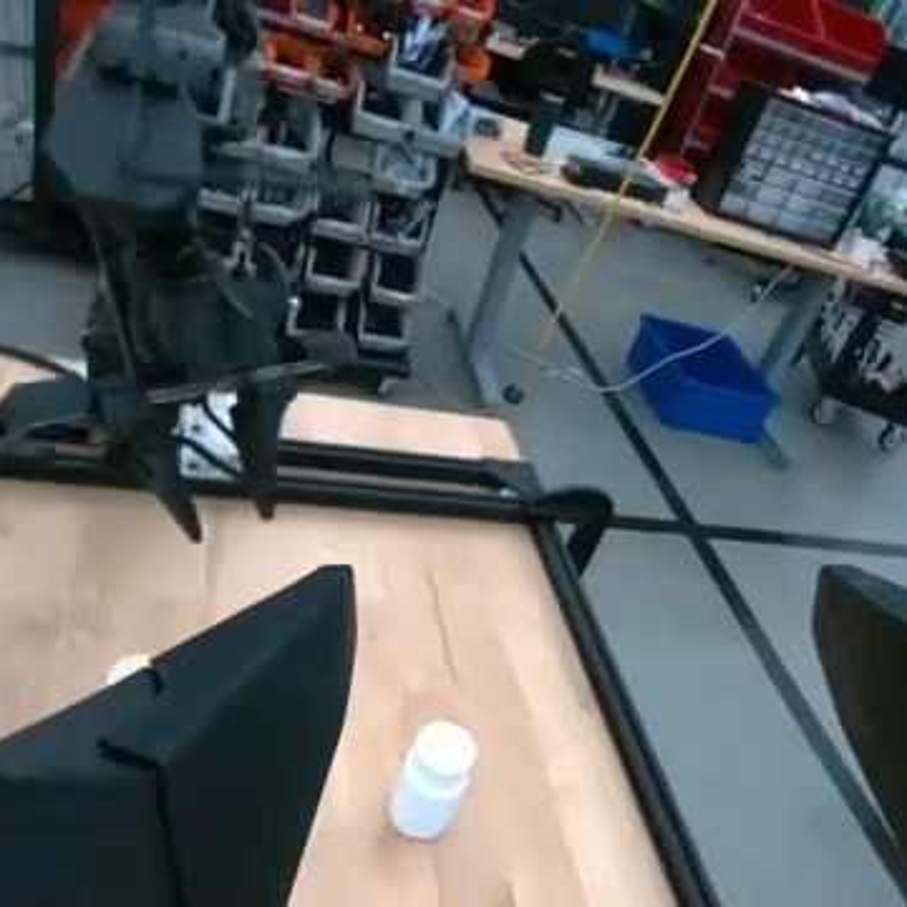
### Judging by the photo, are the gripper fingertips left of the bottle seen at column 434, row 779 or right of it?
Right

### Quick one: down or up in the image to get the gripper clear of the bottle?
Up

